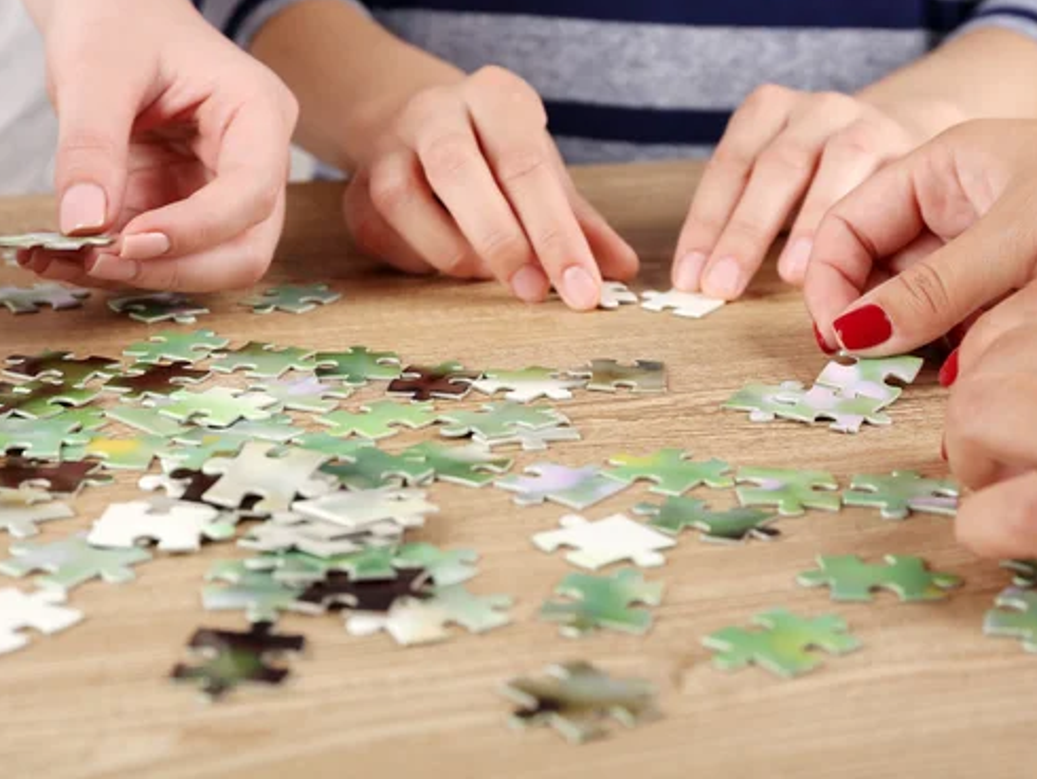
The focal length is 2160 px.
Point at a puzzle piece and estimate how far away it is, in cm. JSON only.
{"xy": [879, 576], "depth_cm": 36.7}
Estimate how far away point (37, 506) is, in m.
0.387
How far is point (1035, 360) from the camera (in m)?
0.371
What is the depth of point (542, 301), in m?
0.498
